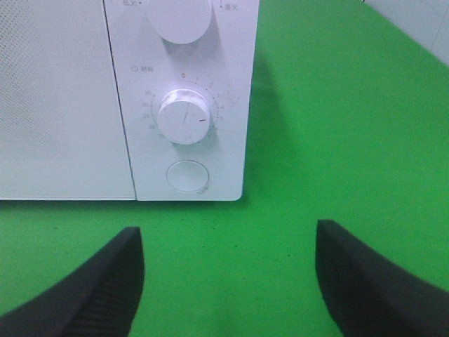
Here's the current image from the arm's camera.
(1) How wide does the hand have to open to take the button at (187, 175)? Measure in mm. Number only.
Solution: 35
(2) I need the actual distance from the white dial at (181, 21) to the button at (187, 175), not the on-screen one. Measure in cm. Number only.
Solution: 13.1
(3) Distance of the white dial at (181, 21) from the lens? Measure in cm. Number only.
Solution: 20.2
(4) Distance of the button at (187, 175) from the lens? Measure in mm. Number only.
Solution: 294
